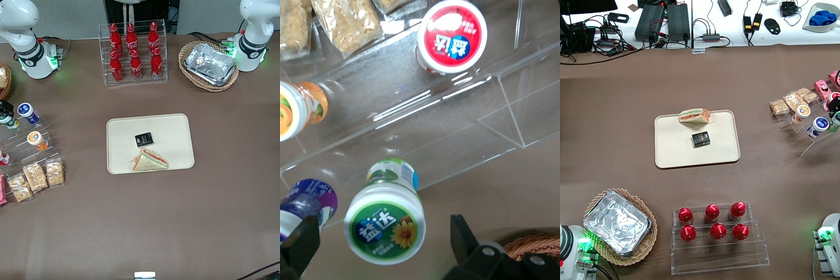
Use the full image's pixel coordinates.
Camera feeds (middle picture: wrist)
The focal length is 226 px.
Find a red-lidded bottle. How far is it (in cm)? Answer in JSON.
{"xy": [452, 35], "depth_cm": 17.6}
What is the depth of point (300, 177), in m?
0.237
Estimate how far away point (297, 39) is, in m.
0.287
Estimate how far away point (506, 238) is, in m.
0.405
